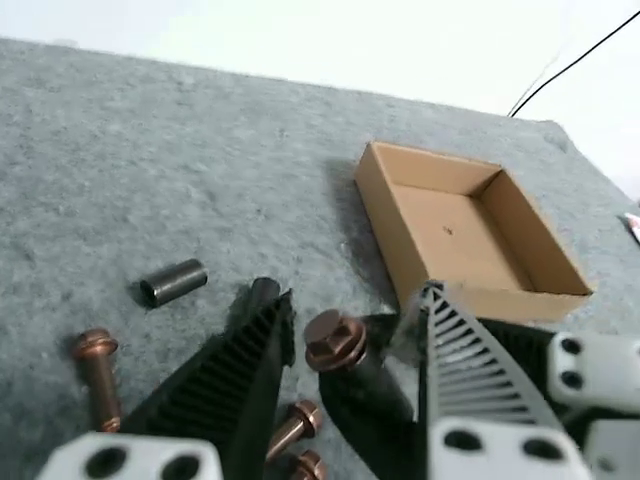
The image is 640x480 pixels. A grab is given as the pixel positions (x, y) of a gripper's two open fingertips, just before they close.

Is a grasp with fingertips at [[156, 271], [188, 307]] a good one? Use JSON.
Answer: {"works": true}

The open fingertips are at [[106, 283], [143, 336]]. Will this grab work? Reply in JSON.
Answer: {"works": false, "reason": "misses"}

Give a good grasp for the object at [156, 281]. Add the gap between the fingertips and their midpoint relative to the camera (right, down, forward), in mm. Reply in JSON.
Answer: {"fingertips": [[157, 264], [193, 312]], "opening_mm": 39, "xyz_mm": [-83, 27, 260]}

